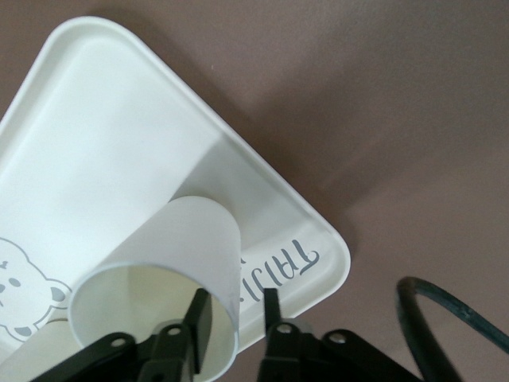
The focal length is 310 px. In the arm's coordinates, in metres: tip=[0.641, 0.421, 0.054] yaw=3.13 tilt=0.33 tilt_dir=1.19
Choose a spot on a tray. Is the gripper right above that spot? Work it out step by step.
Tray: pixel (118, 151)
Where the gripper would land: (236, 304)
Error right in the picture ≈ -0.079 m
Error up in the picture ≈ 0.067 m
Picture right, in the arm's axes = (cos(yaw), sin(yaw)) = (cos(3.13), sin(3.13)) = (-1.000, 0.012)
Picture up, in the arm's axes = (-sin(yaw), cos(yaw)) = (-0.012, -1.000)
Move = error right × picture right + error up × picture up = -0.079 × (-1.000, 0.012) + 0.067 × (-0.012, -1.000) = (0.078, -0.068) m
New position = tip + move = (0.641, 0.421) + (0.078, -0.068) = (0.719, 0.353) m
Distance to move = √(0.078² + (-0.068)²) = 0.103 m
Lined up (within 0.02 m)? 0.103 ≥ 0.02, so no
